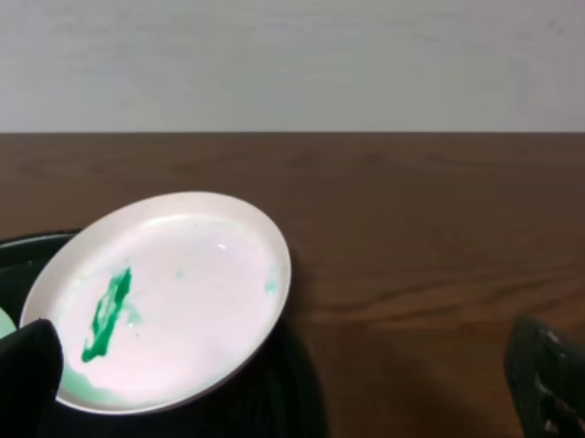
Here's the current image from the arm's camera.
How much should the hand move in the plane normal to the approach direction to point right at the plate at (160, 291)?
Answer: It's 8.4 cm to the left and 12.9 cm down in the gripper's frame.
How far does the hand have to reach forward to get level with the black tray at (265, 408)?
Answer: That'd be 11.4 cm.
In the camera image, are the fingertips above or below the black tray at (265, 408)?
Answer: In the camera image, the fingertips are above the black tray at (265, 408).
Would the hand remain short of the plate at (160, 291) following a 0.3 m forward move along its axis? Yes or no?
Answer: No
